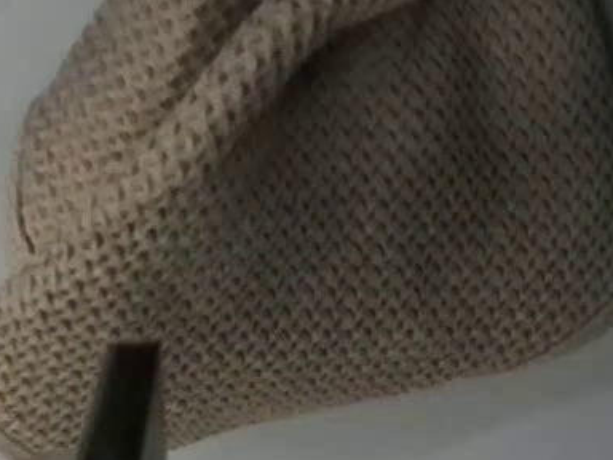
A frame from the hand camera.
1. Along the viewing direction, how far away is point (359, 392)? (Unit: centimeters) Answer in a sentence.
Looking through the camera, point (359, 392) is about 31.8 centimeters away.
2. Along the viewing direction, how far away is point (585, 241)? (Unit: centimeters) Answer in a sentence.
Looking through the camera, point (585, 241) is about 30.4 centimeters away.
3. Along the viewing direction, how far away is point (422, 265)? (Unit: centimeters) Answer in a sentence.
Looking through the camera, point (422, 265) is about 29.7 centimeters away.
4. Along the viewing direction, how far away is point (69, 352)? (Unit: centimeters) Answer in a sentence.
Looking through the camera, point (69, 352) is about 28.2 centimeters away.
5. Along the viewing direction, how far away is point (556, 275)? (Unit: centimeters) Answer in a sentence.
Looking through the camera, point (556, 275) is about 30.7 centimeters away.
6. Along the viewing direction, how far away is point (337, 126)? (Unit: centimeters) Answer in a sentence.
Looking through the camera, point (337, 126) is about 27.5 centimeters away.
